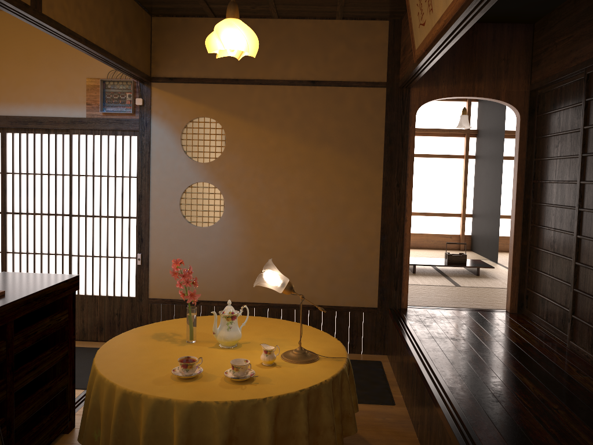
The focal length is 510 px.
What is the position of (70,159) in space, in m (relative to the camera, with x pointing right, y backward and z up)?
(-2.12, -4.80, 0.45)

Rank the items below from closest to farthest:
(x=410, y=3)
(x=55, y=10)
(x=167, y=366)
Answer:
(x=167, y=366) < (x=55, y=10) < (x=410, y=3)

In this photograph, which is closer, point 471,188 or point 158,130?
point 158,130

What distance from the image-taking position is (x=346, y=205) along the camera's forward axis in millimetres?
4689

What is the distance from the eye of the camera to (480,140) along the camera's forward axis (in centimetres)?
851

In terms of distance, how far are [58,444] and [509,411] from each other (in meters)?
2.56

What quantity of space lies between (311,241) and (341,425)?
94.0 inches

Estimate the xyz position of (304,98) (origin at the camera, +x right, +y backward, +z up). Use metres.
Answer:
(0.08, -4.65, 0.99)

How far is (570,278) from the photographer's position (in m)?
3.84

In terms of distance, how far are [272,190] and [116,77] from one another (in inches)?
69.4

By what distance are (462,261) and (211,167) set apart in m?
3.72

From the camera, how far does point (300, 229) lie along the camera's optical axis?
4.72 metres

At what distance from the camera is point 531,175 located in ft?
15.0

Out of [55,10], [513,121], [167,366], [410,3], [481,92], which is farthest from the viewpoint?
[513,121]

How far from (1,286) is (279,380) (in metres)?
1.65

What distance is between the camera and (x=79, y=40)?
330 centimetres

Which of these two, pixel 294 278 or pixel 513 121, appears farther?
pixel 513 121

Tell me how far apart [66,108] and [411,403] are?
3895 millimetres

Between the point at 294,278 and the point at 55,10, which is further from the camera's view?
the point at 294,278

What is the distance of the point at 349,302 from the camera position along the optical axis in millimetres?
4740

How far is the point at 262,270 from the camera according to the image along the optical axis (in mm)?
4759

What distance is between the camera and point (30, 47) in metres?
4.74

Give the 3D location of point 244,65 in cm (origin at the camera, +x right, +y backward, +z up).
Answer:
(-48, -466, 129)
